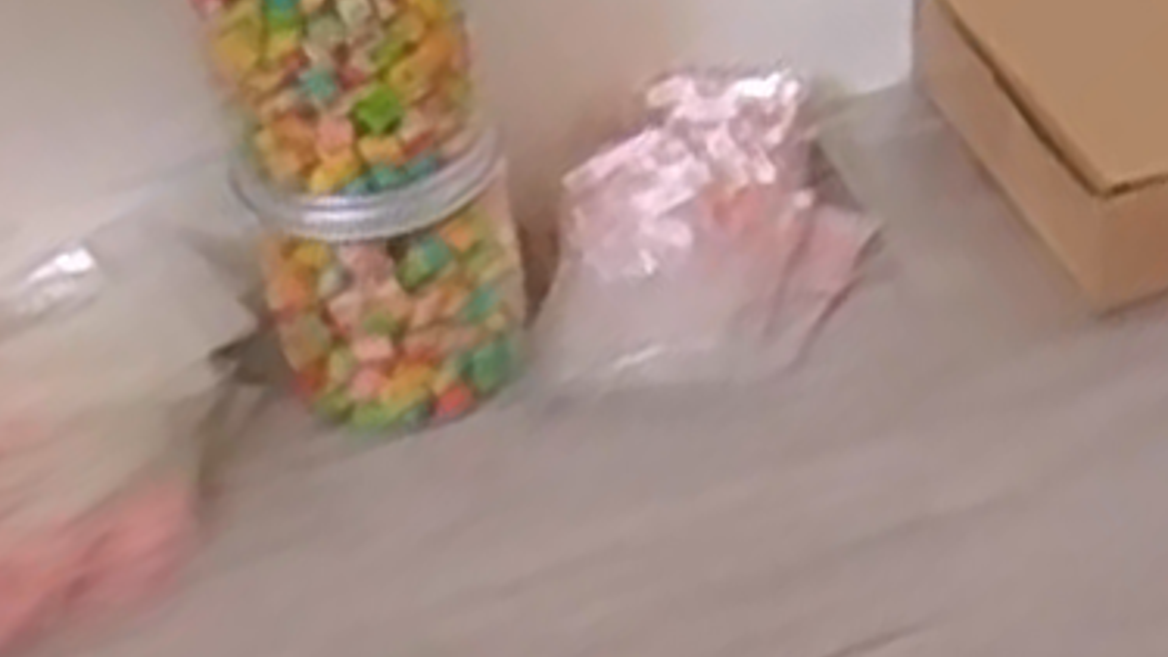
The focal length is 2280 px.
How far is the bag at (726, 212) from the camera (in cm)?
84.0
